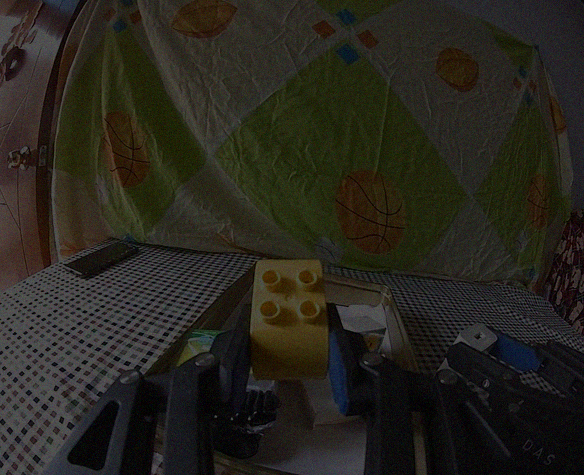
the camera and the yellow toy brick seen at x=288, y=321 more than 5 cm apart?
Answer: yes
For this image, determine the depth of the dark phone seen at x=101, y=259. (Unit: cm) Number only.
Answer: 37.0
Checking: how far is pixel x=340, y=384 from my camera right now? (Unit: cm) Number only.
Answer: 7.1
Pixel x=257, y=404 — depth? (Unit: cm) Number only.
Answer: 12.8
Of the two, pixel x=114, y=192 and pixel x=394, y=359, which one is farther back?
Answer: pixel x=114, y=192
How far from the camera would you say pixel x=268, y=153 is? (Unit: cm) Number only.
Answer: 43.9
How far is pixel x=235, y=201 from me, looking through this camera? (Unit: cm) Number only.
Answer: 48.2
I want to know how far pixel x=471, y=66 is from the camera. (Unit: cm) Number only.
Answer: 38.8
